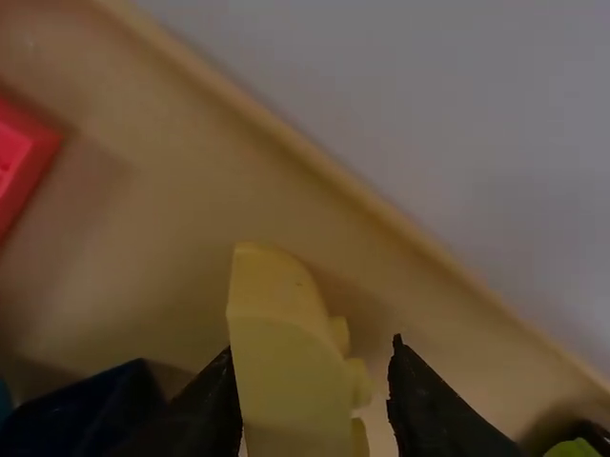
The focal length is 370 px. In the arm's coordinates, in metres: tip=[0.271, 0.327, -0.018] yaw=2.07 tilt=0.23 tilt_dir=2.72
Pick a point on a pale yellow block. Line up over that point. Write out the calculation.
Pale yellow block: at (287, 366)
Where the gripper would land: (315, 367)
Error right in the image: about -0.009 m
Error up in the image: about 0.017 m
Image right, in the arm's axes = (cos(yaw), sin(yaw)) = (cos(2.07), sin(2.07)) = (-0.479, 0.878)
Image up, in the arm's axes = (-sin(yaw), cos(yaw)) = (-0.878, -0.479)
Move = error right * image right + error up * image up = -0.009 * (-0.479, 0.878) + 0.017 * (-0.878, -0.479) = (-0.011, -0.016) m
Target = tip + move = (0.271, 0.327) + (-0.011, -0.016) = (0.260, 0.311) m
Distance to move = sqrt((-0.011)^2 + (-0.016)^2) = 0.019 m
Lined up already (within 0.02 m)? 0.019 < 0.02, so yes
